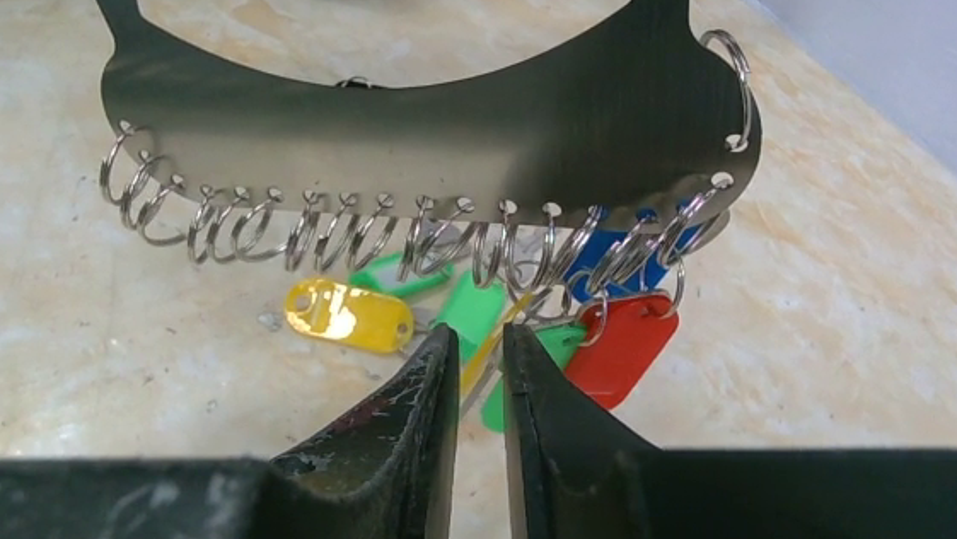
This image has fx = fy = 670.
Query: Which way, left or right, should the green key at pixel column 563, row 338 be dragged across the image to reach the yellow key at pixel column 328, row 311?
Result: Left
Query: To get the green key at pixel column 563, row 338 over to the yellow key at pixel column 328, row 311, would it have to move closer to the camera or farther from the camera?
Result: Farther
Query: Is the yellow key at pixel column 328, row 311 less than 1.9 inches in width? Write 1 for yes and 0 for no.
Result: 1
